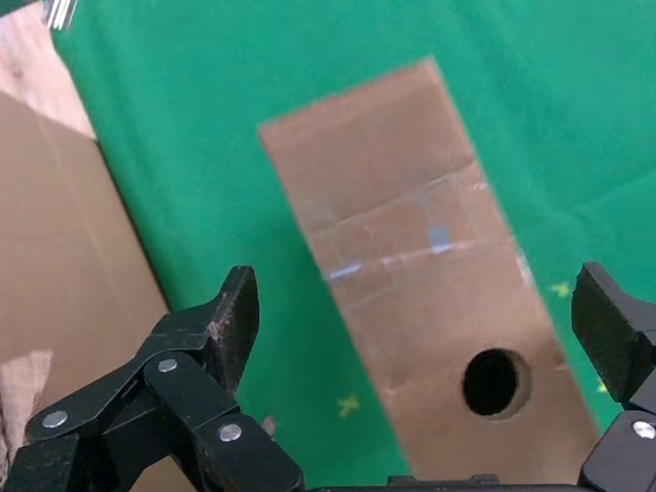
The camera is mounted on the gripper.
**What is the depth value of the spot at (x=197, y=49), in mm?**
From the viewpoint of this photo, the spot at (x=197, y=49) is 363 millimetres away.

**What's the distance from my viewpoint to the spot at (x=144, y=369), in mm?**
Seen from the camera, the spot at (x=144, y=369) lies at a depth of 111 millimetres.

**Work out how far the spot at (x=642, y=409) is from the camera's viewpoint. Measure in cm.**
The estimated depth of the spot at (x=642, y=409) from the camera is 8.3 centimetres.

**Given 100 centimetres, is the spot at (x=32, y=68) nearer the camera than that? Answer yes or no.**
Yes

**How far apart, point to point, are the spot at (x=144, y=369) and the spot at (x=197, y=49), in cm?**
Straight-line distance, the spot at (x=144, y=369) to the spot at (x=197, y=49): 30.6 centimetres.

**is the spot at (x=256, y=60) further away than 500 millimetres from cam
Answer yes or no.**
No

